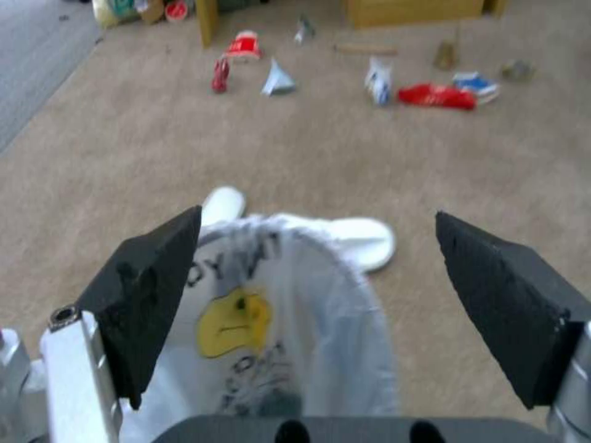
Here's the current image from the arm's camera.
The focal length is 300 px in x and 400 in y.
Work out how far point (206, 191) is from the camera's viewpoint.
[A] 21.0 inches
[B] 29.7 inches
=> B
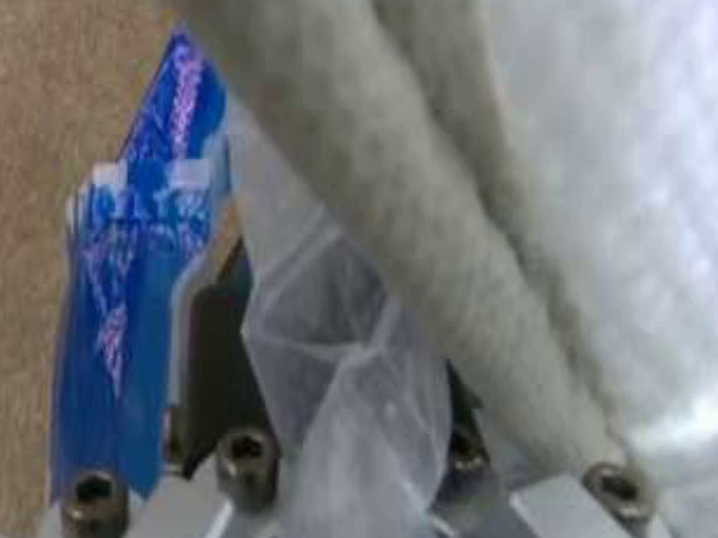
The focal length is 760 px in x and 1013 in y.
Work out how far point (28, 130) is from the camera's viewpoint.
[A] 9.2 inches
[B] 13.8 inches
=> B
